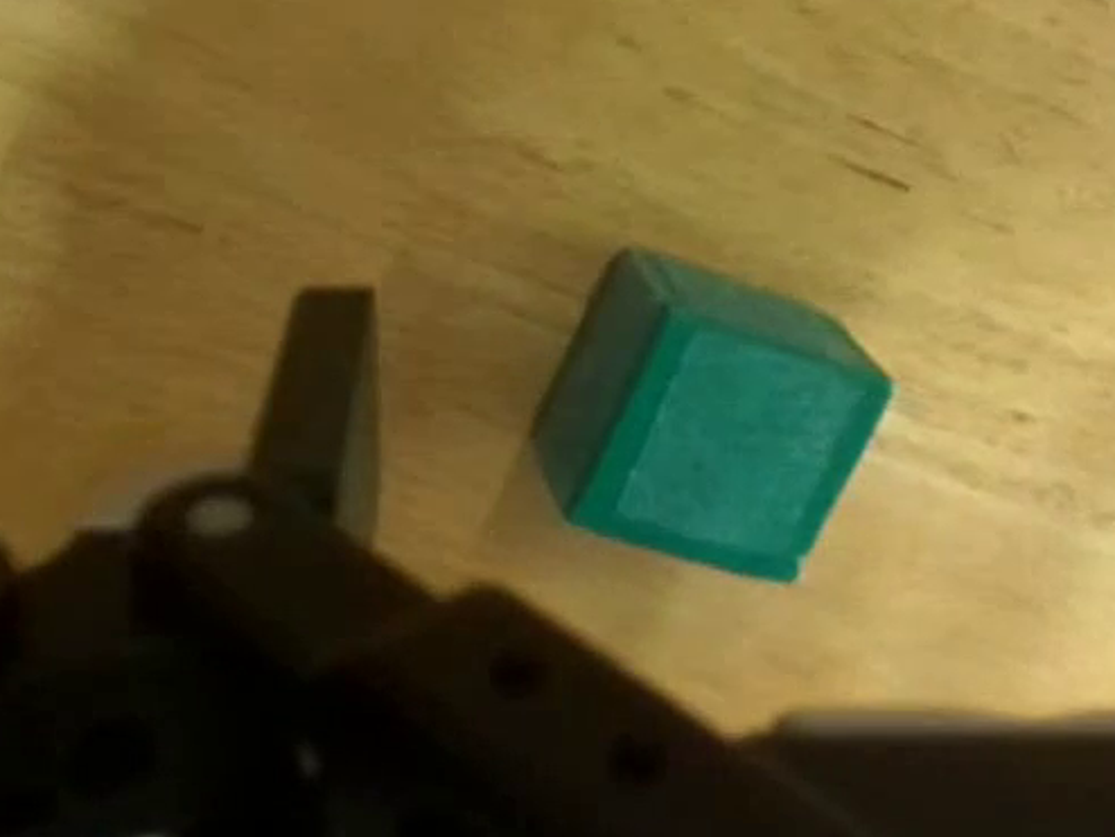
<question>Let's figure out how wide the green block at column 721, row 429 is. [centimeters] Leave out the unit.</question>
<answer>4.2</answer>
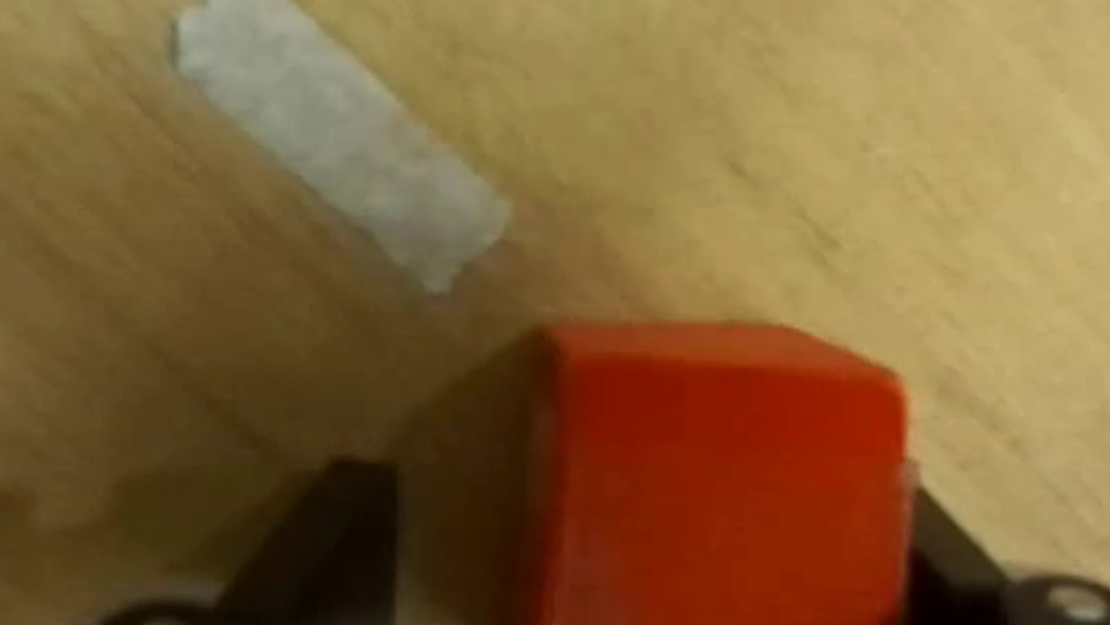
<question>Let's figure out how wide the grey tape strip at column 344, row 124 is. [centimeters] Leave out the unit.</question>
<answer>1.4</answer>
